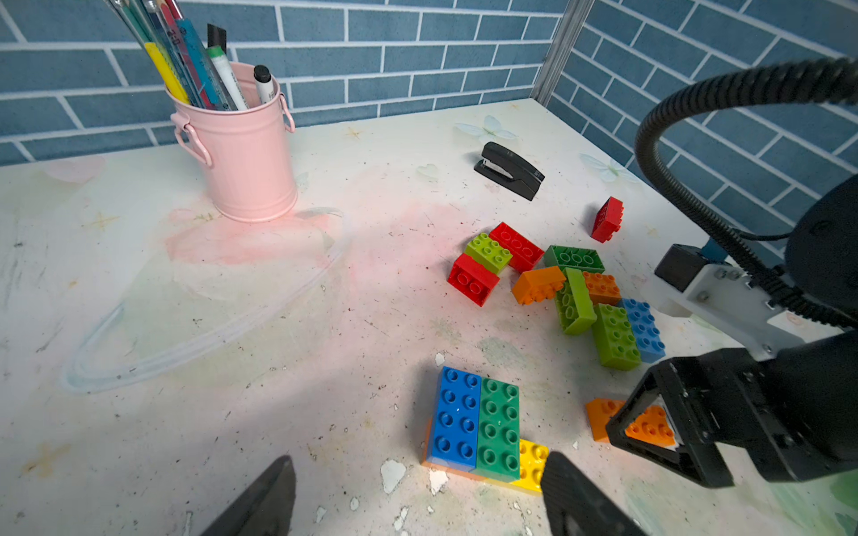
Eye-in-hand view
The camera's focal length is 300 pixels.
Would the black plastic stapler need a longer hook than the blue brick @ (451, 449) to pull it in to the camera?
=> yes
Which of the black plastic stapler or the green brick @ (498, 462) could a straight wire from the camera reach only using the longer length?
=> the black plastic stapler
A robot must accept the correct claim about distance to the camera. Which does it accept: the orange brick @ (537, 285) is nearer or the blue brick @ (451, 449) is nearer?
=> the blue brick is nearer
